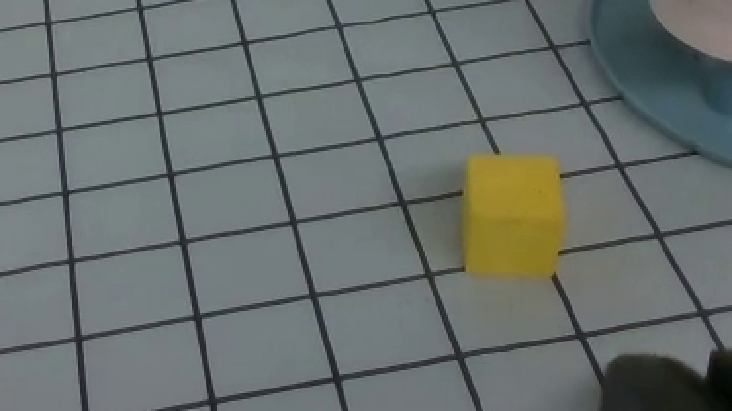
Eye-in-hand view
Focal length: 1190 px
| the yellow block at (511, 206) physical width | 0.04 m |
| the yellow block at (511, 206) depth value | 0.49 m |
